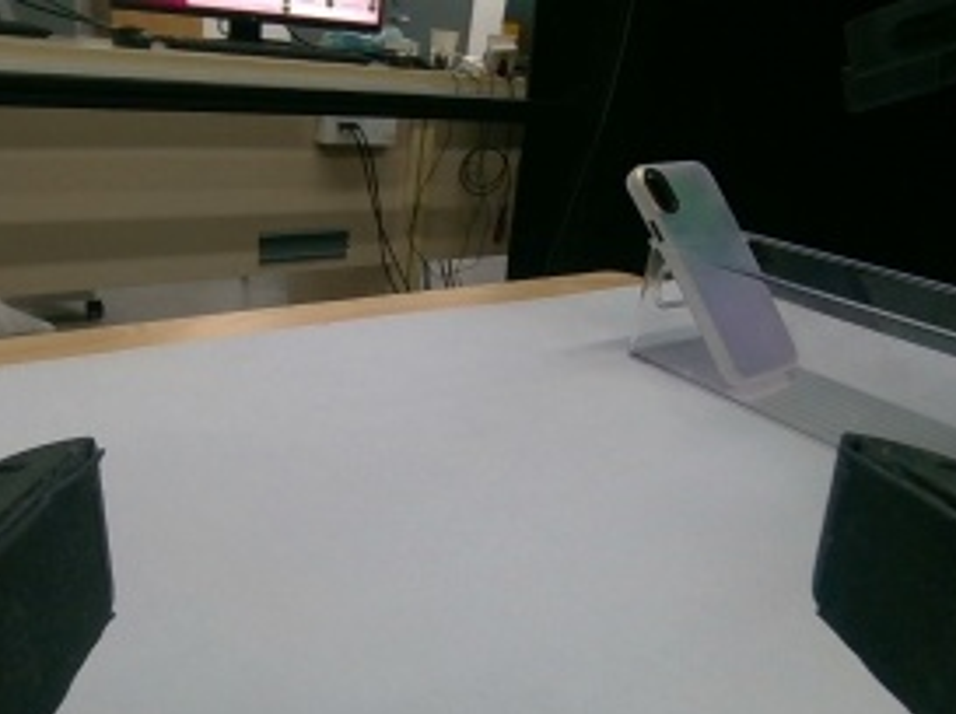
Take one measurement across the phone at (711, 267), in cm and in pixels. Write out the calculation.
Actual size: about 14.7 cm
Opposite edges: (661, 166), (769, 382)
Size in pixels = sqrt((769 - 661)^2 + (382 - 166)^2) = 241 px
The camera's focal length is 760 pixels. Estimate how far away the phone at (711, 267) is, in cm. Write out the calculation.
Depth = focal length * actual size / size in pixels = 760 * 14.7 / 241 = 46.4 cm
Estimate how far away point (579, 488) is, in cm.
32.8
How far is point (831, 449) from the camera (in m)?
0.382
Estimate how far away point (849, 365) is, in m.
0.415
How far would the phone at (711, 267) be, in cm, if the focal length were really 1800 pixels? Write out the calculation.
Depth = focal length * actual size / size in pixels = 1800 * 14.7 / 241 = 109.8 cm
